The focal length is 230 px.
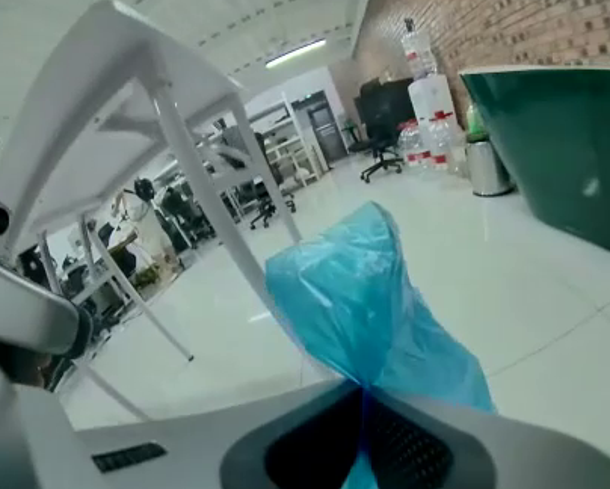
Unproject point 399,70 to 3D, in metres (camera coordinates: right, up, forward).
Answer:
(1.099, 2.348, 2.449)

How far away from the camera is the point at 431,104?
1602mm

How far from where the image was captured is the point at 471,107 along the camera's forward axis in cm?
99.8

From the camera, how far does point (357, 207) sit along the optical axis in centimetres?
178.2

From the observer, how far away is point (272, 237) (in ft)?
7.13

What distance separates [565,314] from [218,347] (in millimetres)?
1185

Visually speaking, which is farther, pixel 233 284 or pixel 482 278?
pixel 233 284

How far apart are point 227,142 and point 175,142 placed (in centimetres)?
234.8

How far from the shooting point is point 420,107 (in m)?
1.72

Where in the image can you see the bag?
(360, 301)

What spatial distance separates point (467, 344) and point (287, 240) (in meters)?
1.60

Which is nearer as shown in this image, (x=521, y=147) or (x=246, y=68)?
(x=521, y=147)

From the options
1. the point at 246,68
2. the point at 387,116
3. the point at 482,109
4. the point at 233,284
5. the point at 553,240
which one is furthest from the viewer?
the point at 246,68

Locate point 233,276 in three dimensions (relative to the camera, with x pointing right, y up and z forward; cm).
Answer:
(-52.7, -22.9, 167.0)

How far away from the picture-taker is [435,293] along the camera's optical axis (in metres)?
0.59

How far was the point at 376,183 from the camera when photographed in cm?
228.6

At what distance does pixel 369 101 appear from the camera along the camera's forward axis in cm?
247.2

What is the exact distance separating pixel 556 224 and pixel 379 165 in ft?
7.14
